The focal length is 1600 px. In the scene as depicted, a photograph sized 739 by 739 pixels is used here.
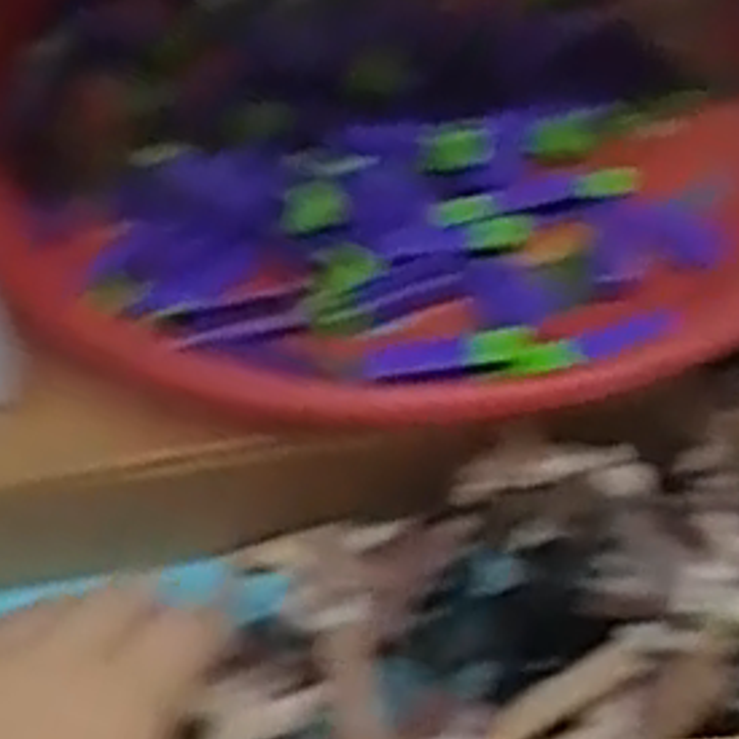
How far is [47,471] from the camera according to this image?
1.512 feet

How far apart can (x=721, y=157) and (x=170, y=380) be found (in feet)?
0.604

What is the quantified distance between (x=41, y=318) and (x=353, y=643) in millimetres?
128

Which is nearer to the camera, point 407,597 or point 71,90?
point 407,597

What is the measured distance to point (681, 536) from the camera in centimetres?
40.6

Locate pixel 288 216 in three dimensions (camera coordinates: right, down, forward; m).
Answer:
(-0.024, -0.046, 0.484)

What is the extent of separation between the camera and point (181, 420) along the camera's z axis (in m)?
0.458

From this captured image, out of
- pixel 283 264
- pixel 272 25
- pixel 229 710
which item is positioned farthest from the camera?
pixel 272 25

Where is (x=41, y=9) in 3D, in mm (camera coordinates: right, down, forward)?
(-114, -126, 557)

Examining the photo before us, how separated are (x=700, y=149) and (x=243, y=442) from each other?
0.170m

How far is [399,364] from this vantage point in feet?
1.510

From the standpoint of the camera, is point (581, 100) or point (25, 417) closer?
point (25, 417)

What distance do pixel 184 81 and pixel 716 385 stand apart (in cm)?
19.7

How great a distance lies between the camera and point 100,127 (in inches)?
20.47

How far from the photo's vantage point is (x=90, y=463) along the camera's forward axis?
1.502ft

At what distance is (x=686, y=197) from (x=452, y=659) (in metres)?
0.156

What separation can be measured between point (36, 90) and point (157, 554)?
0.167 metres

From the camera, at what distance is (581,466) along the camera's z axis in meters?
0.456

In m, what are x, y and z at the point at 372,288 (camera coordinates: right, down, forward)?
(0.001, -0.024, 0.473)

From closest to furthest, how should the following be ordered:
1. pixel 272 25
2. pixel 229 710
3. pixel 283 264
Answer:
pixel 229 710, pixel 283 264, pixel 272 25

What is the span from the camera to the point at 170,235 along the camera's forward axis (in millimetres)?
490

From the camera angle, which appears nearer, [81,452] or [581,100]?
[81,452]

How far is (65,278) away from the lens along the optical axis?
0.483 meters
